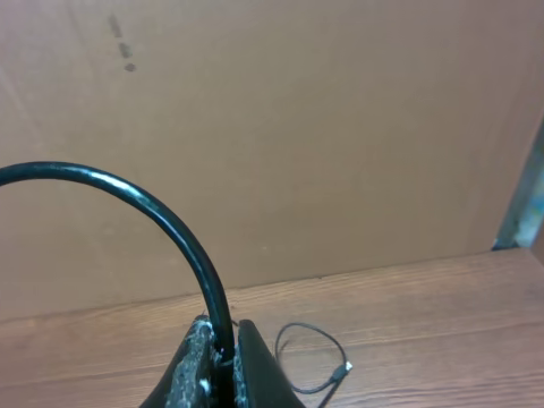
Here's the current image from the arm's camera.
| shallower of the spot at pixel x=84, y=64 and the cardboard wall at x=270, y=135 | spot at pixel x=84, y=64 |
